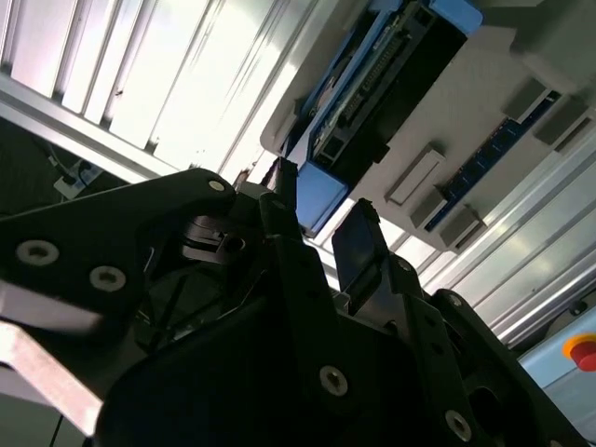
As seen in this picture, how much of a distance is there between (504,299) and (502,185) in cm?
14.4

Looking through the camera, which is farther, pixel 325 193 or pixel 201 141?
pixel 201 141

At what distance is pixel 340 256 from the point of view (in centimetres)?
15.2

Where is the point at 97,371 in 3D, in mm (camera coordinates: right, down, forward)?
(-34, 26, 62)

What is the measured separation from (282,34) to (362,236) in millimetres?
193

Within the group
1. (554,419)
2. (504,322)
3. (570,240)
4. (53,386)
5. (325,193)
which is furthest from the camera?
(504,322)

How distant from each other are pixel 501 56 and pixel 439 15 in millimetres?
177

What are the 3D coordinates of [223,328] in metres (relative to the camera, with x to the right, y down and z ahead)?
(-0.015, 0.022, 0.075)

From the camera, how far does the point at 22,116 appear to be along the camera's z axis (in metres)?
0.300

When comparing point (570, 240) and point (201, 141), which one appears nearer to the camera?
point (201, 141)

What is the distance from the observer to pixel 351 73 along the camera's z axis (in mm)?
165

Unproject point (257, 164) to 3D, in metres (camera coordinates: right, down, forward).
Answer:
(-0.034, -0.049, 0.322)

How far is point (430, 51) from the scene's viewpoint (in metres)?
0.130

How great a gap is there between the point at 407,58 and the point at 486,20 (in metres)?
0.088

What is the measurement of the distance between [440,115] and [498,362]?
0.745ft

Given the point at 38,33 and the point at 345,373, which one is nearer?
the point at 345,373

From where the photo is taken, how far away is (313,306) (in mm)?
79

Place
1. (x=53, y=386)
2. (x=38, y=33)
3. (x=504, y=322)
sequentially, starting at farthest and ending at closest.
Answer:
(x=504, y=322) > (x=38, y=33) > (x=53, y=386)

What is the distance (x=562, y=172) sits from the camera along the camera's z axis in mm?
316

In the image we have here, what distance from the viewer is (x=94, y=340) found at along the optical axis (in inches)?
2.54

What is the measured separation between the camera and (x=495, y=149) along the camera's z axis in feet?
0.922

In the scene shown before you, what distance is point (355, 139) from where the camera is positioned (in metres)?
0.147

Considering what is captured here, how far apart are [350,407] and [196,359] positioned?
0.028 m
